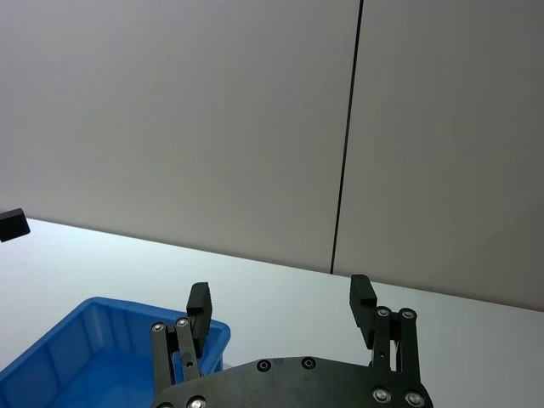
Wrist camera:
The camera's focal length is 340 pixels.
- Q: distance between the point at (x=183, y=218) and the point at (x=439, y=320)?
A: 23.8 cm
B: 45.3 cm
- B
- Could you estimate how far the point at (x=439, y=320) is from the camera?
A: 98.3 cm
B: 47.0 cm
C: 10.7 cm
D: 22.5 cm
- B
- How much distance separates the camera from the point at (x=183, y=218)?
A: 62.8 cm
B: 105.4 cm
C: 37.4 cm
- A
